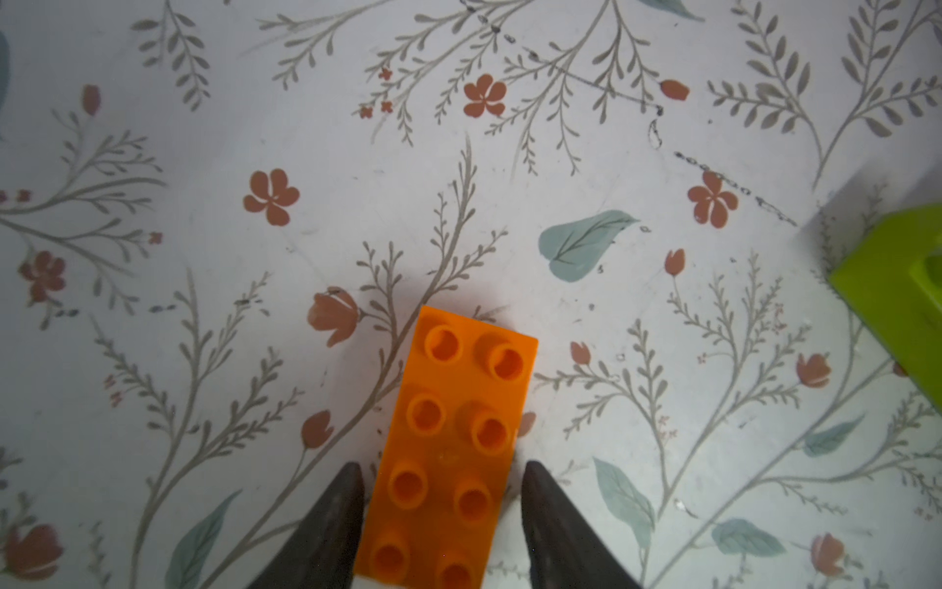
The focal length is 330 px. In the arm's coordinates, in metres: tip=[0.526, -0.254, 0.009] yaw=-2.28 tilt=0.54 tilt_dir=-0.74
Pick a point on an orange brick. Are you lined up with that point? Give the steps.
Orange brick: at (455, 447)
Spot straight below the gripper: (448, 477)
Gap right in the picture ≈ 0.001 m
Gap up in the picture ≈ 0.014 m
Picture right, in the arm's axes = (cos(yaw), sin(yaw)) = (cos(-2.28), sin(-2.28)) = (-0.651, -0.759)
Picture up, in the arm's axes = (-sin(yaw), cos(yaw)) = (0.759, -0.651)
Move = gap right · picture right + gap up · picture up = 0.001 · (-0.651, -0.759) + 0.014 · (0.759, -0.651) = (0.010, -0.010) m
Target = tip + move = (0.526, -0.254) + (0.010, -0.010) = (0.536, -0.264) m
Length of the move = √(0.010² + (-0.010)²) = 0.014 m
Lined up (within 0.02 m)? 0.014 < 0.02, so yes
